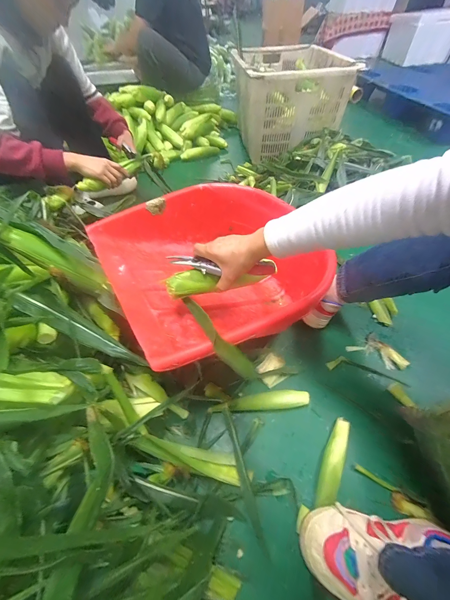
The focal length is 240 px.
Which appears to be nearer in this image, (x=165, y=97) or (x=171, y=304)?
(x=171, y=304)

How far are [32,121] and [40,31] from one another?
239mm

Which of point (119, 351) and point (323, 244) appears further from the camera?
point (119, 351)

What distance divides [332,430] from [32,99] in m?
1.26

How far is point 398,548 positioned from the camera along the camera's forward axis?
0.968 ft

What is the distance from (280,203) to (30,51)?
87.3cm

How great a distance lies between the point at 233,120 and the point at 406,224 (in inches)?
73.99

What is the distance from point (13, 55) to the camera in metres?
0.68

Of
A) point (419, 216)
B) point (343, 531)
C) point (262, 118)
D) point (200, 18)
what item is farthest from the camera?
point (200, 18)

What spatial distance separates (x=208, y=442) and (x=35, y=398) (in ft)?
1.08

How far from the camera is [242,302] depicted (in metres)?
0.61

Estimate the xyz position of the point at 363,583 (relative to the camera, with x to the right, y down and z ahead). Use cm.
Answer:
(19.6, 40.1, 33.4)

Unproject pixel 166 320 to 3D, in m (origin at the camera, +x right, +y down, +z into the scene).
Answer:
(-0.109, 0.038, 0.440)

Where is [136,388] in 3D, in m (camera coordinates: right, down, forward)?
(-0.173, 0.171, 0.460)

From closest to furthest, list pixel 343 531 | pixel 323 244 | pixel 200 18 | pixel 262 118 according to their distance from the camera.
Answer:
pixel 323 244
pixel 343 531
pixel 262 118
pixel 200 18

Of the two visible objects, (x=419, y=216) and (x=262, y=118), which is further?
(x=262, y=118)

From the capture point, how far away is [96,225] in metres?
0.54

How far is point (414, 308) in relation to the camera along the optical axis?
2.057 feet

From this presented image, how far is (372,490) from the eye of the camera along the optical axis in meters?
0.43

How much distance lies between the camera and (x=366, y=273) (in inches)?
19.01

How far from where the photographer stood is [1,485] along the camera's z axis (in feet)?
0.73

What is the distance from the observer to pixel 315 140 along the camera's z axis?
103.2 centimetres

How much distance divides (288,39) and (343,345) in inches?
82.63
